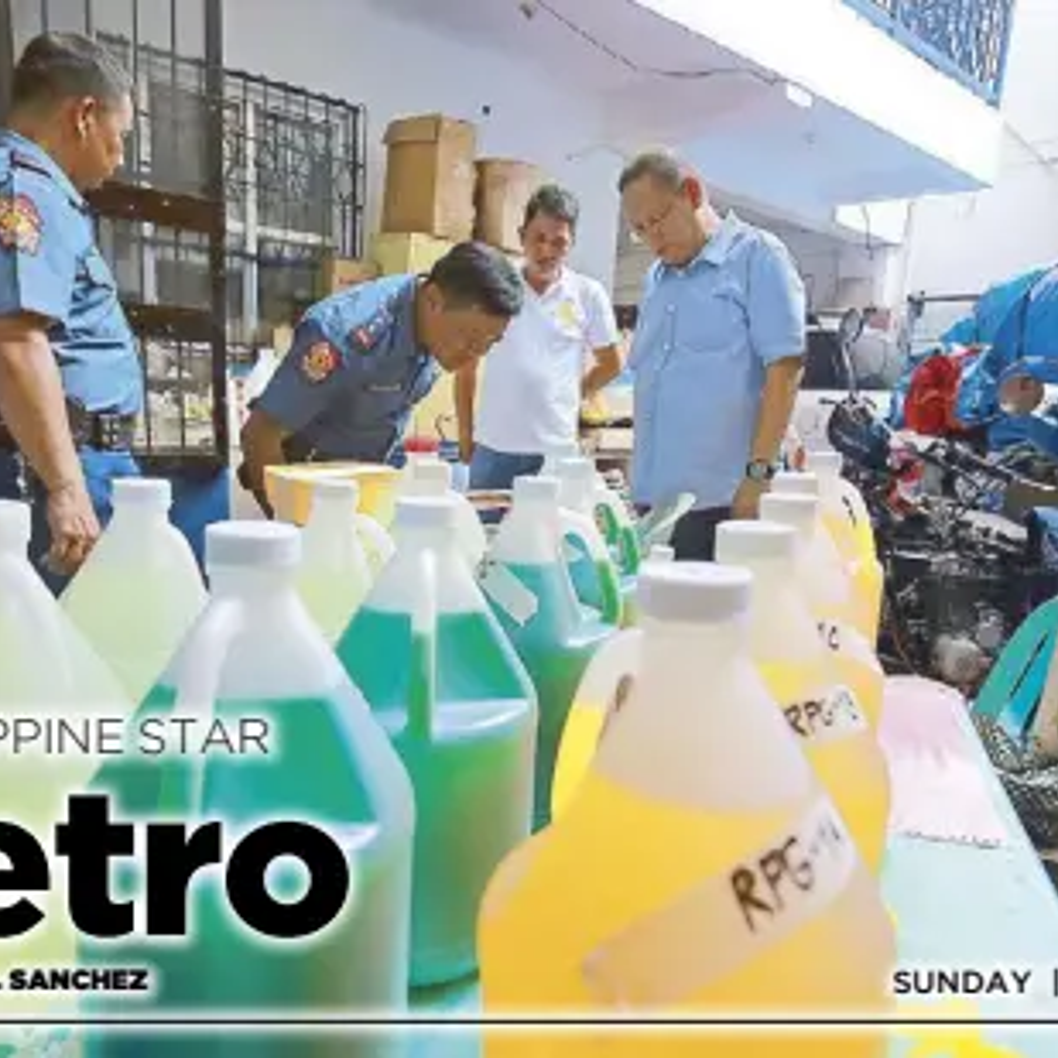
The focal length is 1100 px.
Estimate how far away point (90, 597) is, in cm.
77.9
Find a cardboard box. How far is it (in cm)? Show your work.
Pixel: (429, 176)
Edge pixels: (429, 114), (429, 234)
Size in the image = 234 - 114 = 120 px
True size ≈ 43.4 cm
Depth = focal length × true size / size in the image = 1100 × 43.4 / 120 = 397.8 cm
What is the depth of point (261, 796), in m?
0.590
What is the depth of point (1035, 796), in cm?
120.7
